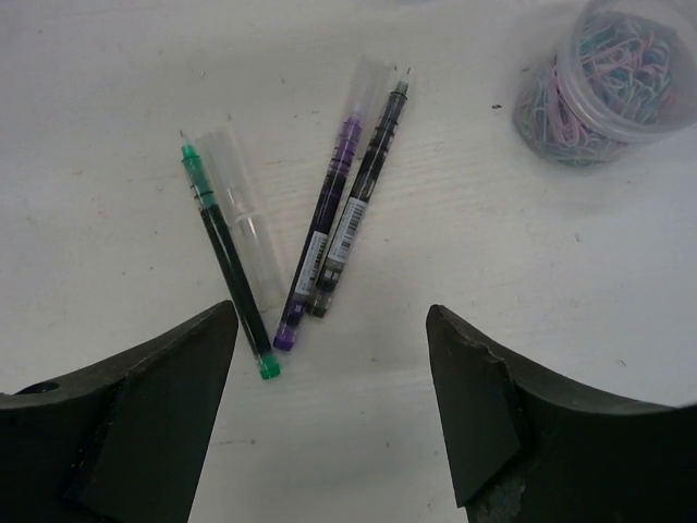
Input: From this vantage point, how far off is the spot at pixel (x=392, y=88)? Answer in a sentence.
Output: The image puts the spot at pixel (x=392, y=88) at a depth of 7.9 inches.
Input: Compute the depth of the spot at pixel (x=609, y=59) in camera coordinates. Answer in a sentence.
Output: The range from the camera to the spot at pixel (x=609, y=59) is 6.3 inches.
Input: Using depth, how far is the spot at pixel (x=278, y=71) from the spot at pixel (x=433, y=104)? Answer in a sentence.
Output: distance from the spot at pixel (x=278, y=71) to the spot at pixel (x=433, y=104) is roughly 3.0 inches
